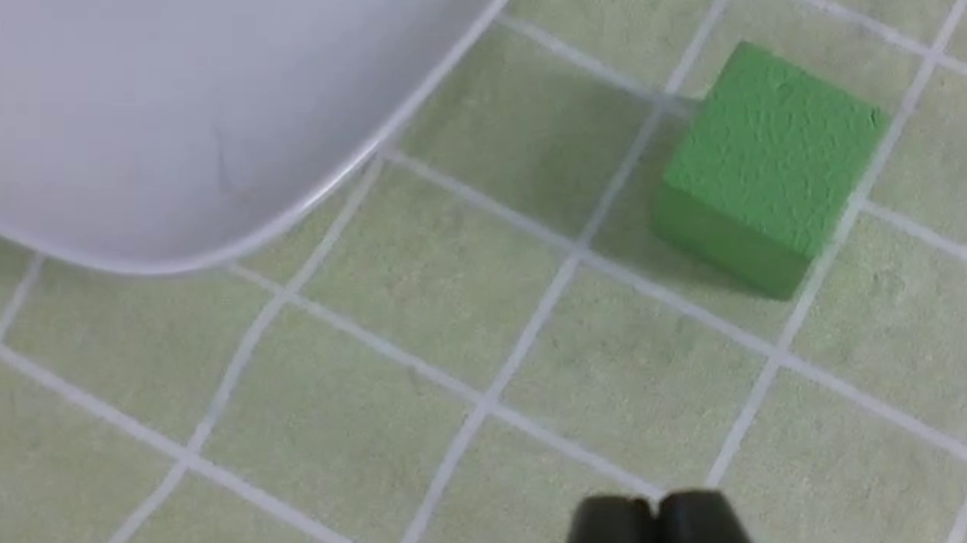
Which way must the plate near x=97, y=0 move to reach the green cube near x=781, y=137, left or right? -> Right
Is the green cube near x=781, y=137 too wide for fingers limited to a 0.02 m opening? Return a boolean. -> True
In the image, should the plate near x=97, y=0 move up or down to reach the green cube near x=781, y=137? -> Down
